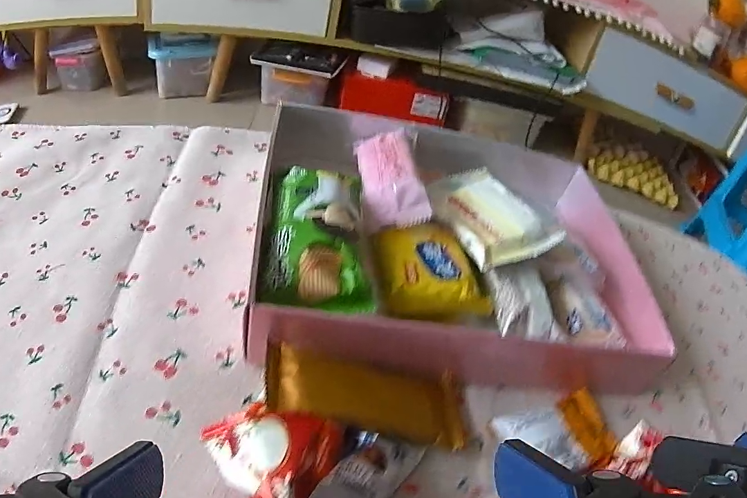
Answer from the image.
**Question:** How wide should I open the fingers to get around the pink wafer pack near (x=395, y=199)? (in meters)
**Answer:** 0.034 m

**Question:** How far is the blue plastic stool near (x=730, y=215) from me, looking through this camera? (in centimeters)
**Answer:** 91.4 cm

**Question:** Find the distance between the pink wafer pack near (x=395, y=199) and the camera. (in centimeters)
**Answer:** 29.8 cm

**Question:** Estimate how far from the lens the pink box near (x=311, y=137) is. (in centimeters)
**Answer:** 36.7 cm

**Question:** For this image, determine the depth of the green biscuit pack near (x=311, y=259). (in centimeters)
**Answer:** 25.5 cm

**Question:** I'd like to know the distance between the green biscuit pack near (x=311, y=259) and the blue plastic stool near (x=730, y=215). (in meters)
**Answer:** 1.181 m

